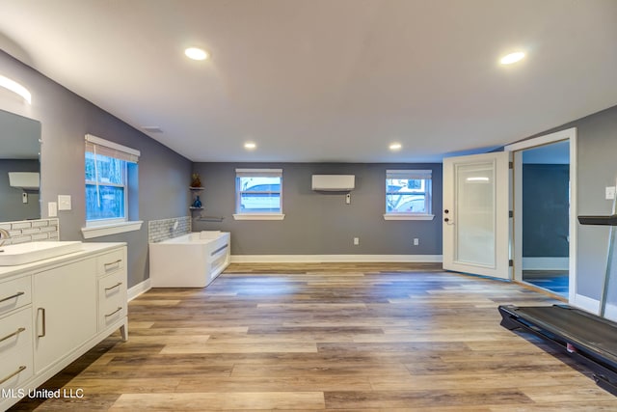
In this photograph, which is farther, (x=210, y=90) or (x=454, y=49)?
(x=210, y=90)

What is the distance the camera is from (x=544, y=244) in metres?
4.79

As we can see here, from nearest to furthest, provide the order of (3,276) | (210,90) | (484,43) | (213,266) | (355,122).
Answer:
(3,276) < (484,43) < (210,90) < (355,122) < (213,266)

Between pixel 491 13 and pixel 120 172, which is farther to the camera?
pixel 120 172

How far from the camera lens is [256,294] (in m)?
3.26

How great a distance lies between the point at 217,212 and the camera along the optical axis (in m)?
5.10

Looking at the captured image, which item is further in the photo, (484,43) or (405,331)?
(405,331)

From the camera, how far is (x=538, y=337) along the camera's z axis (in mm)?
2193

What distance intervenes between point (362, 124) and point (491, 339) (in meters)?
2.47

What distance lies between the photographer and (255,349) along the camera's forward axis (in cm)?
204

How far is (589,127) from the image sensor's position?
272 cm

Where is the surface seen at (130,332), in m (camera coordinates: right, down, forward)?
(-1.62, 1.15, 2.30)

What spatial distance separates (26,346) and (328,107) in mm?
2686

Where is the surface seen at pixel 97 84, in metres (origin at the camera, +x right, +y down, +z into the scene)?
(-1.76, -1.02, 2.11)

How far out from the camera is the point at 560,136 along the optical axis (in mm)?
3023

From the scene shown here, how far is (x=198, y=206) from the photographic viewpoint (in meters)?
4.98

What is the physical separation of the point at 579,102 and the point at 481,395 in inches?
109

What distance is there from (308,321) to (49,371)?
72.7 inches

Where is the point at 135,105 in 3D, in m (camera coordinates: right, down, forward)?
(-1.71, -0.99, 2.49)

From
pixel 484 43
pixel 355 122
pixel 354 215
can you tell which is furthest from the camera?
pixel 354 215

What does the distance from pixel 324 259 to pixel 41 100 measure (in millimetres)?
4426

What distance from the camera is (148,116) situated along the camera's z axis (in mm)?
2762

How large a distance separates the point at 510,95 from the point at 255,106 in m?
2.34
